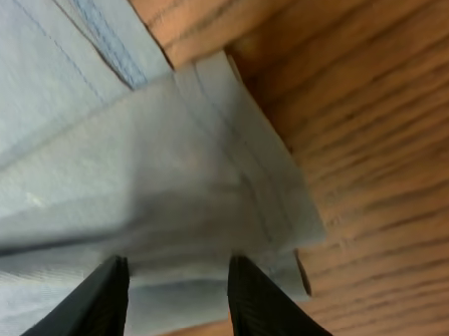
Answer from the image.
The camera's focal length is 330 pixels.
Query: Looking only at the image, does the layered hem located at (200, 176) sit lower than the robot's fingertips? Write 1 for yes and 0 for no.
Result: 0
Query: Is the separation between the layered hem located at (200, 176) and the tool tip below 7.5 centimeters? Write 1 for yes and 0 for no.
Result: 1
